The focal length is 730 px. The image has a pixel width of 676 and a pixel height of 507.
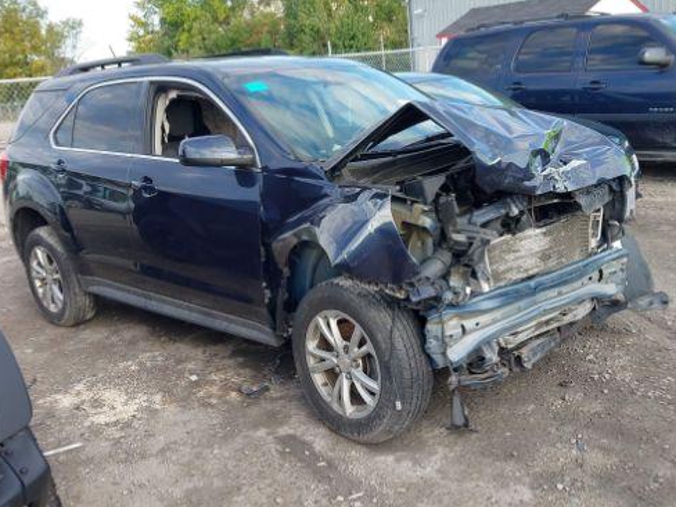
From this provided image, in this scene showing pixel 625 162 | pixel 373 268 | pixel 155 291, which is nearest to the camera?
pixel 373 268

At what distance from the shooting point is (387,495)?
10.1 feet

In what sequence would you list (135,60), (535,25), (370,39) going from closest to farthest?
(135,60) < (535,25) < (370,39)

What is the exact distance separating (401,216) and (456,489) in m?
1.20

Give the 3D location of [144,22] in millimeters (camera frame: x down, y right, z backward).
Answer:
(-16772, -14052, -53208)

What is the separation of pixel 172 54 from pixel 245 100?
165 feet

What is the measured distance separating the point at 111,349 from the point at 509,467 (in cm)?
298

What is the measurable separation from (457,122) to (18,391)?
86.1 inches

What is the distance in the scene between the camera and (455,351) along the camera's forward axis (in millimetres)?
3120

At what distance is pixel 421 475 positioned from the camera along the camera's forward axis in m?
3.18

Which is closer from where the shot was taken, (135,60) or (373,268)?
(373,268)

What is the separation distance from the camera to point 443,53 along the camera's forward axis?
977cm

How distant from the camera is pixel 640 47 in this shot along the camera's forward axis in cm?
805

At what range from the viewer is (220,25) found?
50392mm

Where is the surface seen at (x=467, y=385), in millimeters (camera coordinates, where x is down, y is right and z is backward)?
(600, 588, -3273)

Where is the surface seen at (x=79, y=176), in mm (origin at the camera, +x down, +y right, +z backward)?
(-504, -1696, -4793)

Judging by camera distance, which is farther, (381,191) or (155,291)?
(155,291)

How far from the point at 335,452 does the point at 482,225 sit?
50.1 inches

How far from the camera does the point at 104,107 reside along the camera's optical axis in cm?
481

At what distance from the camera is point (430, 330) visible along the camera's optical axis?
312 cm

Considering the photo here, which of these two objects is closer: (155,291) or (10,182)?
(155,291)

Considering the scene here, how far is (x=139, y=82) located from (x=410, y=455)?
2.82 metres

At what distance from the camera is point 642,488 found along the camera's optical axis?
2944 mm
